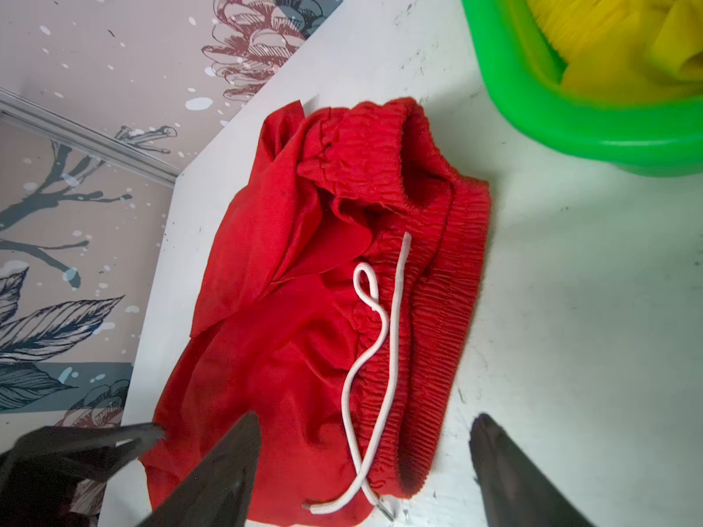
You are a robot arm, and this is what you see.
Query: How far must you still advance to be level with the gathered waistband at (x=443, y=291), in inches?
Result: Roughly 4.2 in ahead of the tips.
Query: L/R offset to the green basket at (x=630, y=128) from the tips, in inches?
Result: For the green basket at (x=630, y=128): 3.2 in right.
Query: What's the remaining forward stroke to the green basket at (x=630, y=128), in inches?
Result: It's 1.3 in.
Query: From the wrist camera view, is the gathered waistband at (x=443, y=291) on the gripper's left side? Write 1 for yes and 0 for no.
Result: 0
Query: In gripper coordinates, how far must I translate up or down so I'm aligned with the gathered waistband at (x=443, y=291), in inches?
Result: Go 0.8 in down.
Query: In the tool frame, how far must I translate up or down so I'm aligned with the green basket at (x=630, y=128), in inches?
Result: Move the gripper 3.2 in up.
